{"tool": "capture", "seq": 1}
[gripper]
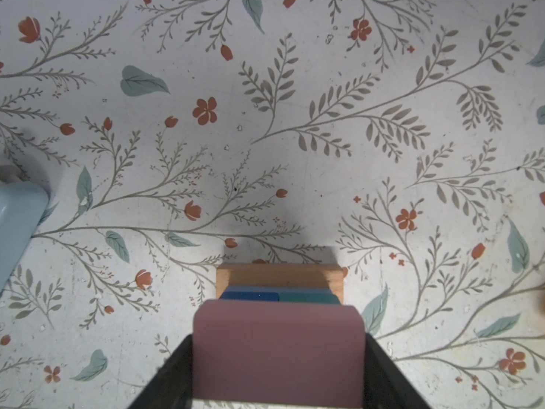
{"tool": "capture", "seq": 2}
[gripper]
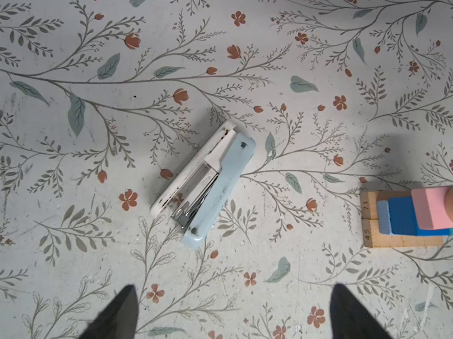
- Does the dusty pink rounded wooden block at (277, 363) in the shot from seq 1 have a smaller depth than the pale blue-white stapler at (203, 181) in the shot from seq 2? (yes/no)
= yes
